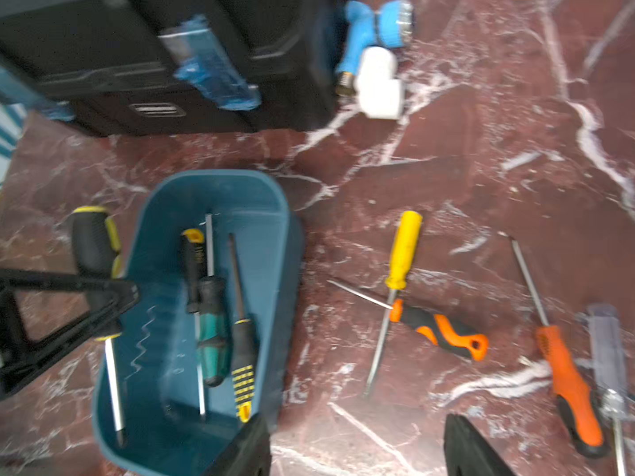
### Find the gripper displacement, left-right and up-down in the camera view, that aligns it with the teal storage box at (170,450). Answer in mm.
left 164 mm, down 172 mm

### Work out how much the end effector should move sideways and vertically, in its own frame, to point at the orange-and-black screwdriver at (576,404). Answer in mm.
right 153 mm, down 88 mm

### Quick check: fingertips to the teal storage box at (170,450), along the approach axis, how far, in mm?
about 104 mm

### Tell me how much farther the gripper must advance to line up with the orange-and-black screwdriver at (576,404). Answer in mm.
about 83 mm

